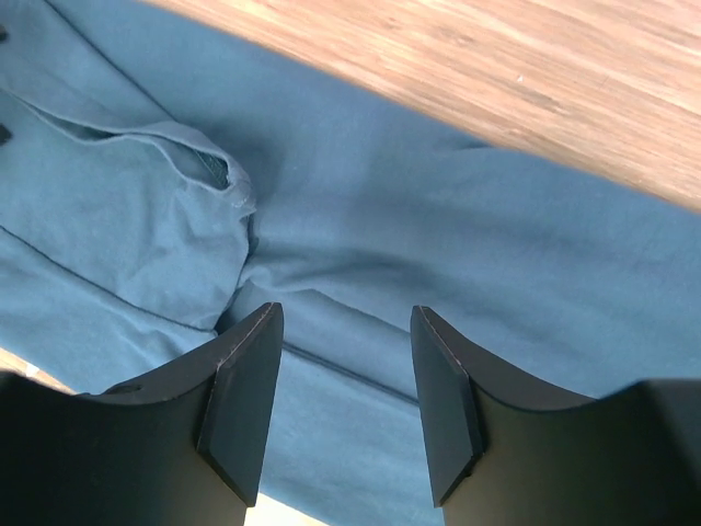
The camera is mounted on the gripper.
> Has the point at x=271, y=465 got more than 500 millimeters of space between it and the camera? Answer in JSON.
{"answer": false}
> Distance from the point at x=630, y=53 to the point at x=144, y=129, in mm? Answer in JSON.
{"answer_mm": 231}
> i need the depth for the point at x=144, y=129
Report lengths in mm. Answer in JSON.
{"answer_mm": 213}
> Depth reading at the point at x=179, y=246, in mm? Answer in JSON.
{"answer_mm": 244}
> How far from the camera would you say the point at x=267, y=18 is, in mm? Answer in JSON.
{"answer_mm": 220}
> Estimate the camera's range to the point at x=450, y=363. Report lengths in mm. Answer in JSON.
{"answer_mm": 91}
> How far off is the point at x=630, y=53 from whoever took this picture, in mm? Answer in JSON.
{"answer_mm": 190}
